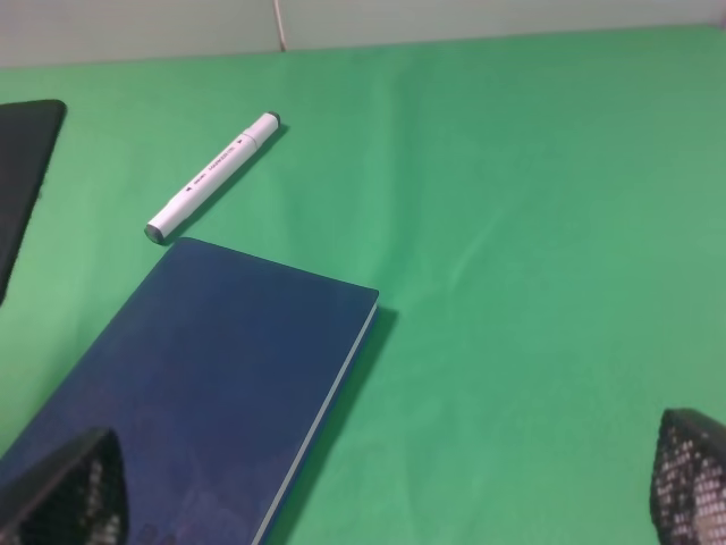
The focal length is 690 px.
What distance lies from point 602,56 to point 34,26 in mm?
521

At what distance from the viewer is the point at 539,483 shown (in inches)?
14.86

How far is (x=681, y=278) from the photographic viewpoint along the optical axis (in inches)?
18.16

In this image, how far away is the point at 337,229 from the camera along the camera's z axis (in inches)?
20.03

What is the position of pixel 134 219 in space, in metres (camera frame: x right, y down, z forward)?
(-0.176, -0.041, 0.528)

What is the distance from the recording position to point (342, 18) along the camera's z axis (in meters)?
0.641

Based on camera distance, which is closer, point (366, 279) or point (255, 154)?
point (366, 279)

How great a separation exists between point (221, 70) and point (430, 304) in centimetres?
33.6

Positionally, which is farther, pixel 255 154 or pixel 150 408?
pixel 255 154

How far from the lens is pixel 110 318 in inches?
18.44

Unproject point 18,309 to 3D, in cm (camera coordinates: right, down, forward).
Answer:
(-23.8, 2.5, 47.9)

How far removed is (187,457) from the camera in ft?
1.243

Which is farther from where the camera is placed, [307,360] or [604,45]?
[604,45]

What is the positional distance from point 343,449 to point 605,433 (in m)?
0.149

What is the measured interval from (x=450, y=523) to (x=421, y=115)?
1.142ft

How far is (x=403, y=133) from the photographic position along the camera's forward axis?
576mm

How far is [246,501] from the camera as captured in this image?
14.23 inches
